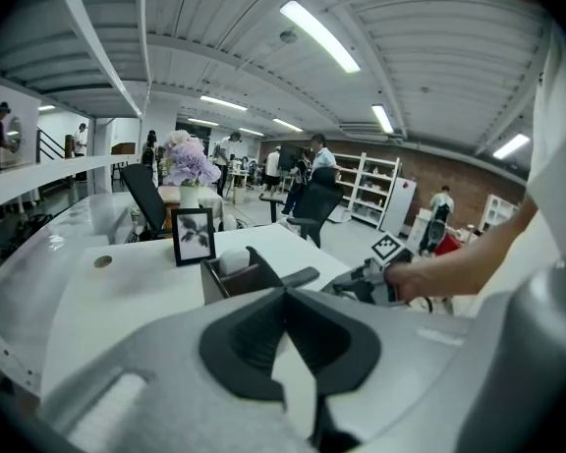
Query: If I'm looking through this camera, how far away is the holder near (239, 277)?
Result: Maybe 9.4 inches.
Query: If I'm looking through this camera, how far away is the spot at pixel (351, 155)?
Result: Maybe 158.2 inches.
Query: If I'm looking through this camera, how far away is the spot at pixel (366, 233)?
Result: Maybe 131.7 inches.
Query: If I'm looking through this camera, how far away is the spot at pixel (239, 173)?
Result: Maybe 140.1 inches.
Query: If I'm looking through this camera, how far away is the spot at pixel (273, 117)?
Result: Maybe 163.7 inches.
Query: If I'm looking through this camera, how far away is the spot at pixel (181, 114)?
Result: Maybe 151.1 inches.
